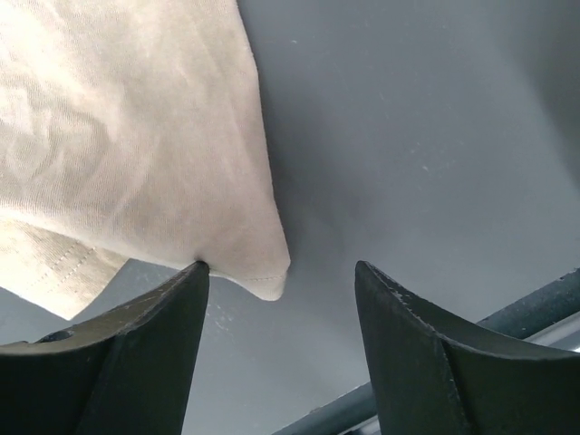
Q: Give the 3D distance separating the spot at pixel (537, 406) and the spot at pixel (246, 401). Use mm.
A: About 177mm.
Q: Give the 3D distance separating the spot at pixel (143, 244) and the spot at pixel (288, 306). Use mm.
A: About 76mm.
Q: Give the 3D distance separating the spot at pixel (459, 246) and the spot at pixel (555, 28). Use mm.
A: About 92mm.
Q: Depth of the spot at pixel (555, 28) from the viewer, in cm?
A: About 13.2cm.
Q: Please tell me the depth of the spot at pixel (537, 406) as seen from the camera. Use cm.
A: About 4.8cm.
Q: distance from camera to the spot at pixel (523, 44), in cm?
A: About 13.4cm.
